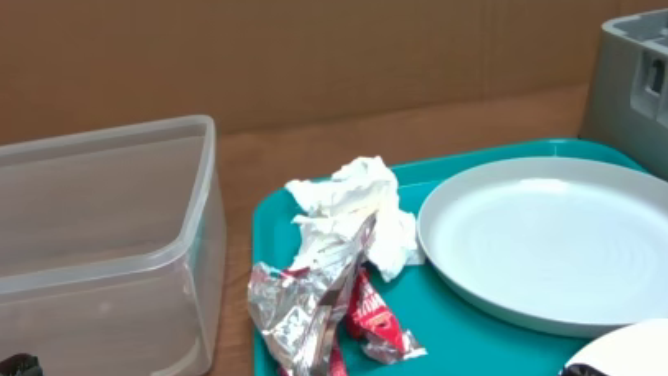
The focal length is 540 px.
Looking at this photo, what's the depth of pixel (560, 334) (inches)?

11.8 in

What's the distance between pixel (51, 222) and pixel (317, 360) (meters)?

0.273 m

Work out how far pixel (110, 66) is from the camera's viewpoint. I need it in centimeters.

58.6 cm

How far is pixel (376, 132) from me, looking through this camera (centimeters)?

57.9 cm

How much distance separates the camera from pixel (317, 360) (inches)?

10.5 in

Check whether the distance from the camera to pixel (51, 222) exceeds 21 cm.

yes

